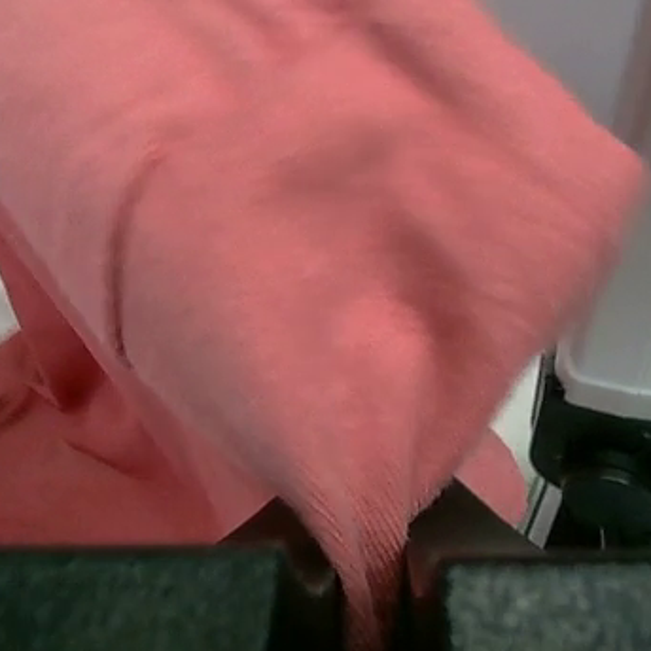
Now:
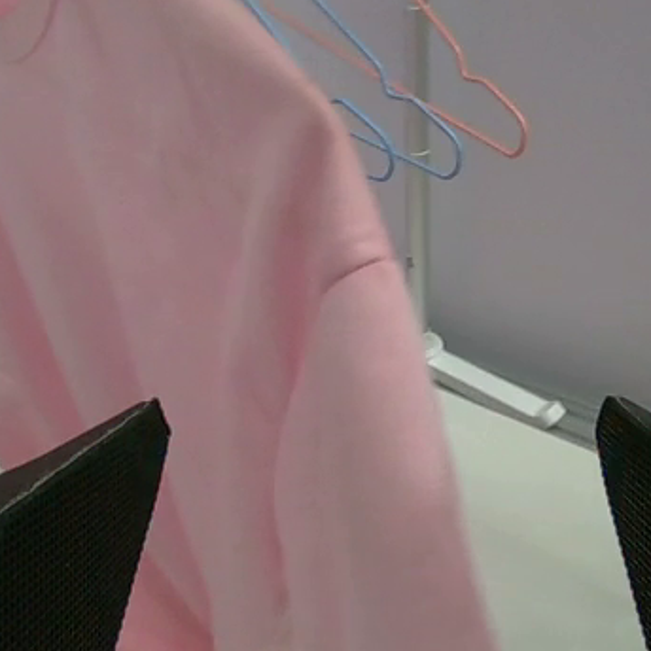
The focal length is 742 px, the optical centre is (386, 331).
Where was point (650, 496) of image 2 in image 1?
on the gripper
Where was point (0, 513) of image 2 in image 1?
on the gripper
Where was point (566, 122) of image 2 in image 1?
out of view
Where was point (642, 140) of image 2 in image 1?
out of view
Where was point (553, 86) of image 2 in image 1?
out of view
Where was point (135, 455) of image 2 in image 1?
on the gripper
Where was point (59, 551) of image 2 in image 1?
on the gripper
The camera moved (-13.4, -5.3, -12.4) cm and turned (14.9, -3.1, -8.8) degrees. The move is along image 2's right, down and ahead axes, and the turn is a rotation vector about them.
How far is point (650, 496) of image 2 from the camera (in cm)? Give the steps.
In image 1: it moves with the camera, so can't triangulate
Estimated depth ~ 12.4 cm
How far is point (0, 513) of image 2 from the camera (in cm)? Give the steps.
In image 1: it moves with the camera, so can't triangulate
Estimated depth ~ 9.0 cm
